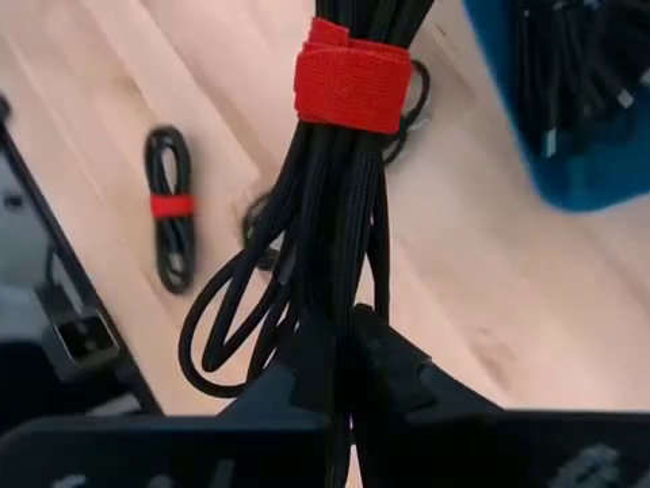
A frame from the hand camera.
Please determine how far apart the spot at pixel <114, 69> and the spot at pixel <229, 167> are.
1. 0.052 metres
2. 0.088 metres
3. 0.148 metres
3.
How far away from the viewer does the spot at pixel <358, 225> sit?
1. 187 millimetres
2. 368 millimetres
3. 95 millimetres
3.
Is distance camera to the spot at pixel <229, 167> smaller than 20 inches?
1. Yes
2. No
1.
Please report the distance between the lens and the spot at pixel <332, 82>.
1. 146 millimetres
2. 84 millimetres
2.
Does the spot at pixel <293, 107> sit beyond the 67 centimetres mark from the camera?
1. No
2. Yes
1.
